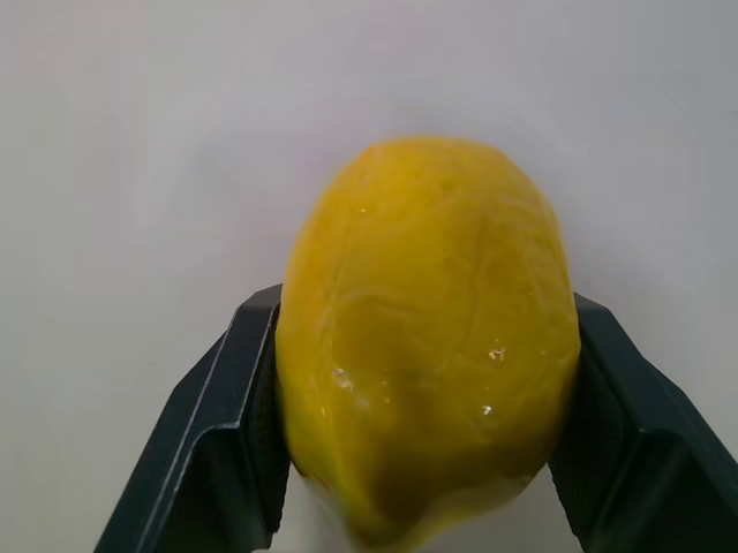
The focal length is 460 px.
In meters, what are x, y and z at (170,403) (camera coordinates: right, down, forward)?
(-0.026, 0.017, 0.061)

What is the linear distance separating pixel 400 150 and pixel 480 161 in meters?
0.013

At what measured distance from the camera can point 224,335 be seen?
0.071 meters

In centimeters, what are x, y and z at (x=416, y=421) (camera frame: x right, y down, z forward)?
(0.7, 1.8, 5.7)

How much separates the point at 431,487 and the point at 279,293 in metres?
0.039

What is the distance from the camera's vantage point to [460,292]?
59 mm

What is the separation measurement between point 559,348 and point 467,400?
1.6 centimetres

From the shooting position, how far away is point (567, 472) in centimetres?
7.1

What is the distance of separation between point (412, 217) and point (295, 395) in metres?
0.029

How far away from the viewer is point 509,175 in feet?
0.257

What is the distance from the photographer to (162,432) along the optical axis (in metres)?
0.058

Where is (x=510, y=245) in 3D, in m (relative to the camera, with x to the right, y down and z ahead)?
(0.020, -0.004, 0.062)

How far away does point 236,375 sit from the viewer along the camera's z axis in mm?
64

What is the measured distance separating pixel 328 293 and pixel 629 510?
1.96 inches

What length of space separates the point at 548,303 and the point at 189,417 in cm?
5.0

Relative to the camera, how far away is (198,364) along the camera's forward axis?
0.217 ft

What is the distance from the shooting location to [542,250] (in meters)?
0.066

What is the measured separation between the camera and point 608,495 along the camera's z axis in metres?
0.062
